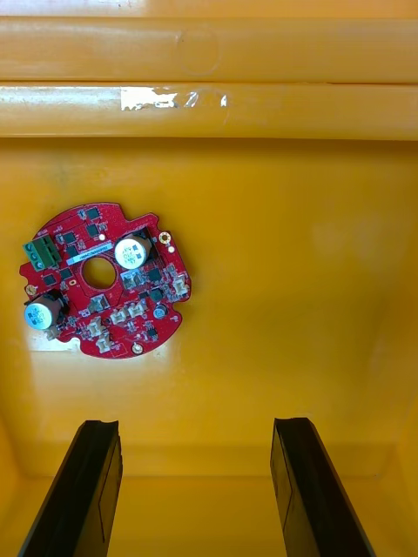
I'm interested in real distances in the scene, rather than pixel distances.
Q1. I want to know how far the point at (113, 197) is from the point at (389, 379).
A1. Around 8 inches

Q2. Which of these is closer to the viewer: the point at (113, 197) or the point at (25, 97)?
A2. The point at (25, 97)

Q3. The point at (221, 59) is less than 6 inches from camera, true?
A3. Yes

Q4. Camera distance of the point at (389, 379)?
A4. Around 9 inches

